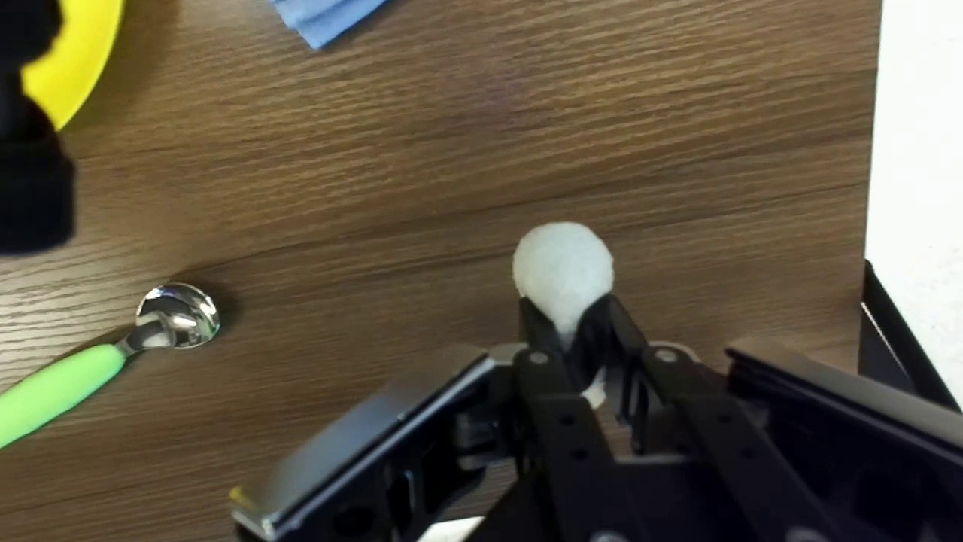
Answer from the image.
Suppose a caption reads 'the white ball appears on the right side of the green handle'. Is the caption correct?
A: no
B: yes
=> B
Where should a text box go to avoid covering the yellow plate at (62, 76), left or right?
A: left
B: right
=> B
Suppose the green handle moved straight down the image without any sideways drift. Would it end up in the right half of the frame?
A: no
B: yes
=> A
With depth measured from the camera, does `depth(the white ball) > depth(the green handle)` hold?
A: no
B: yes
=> A
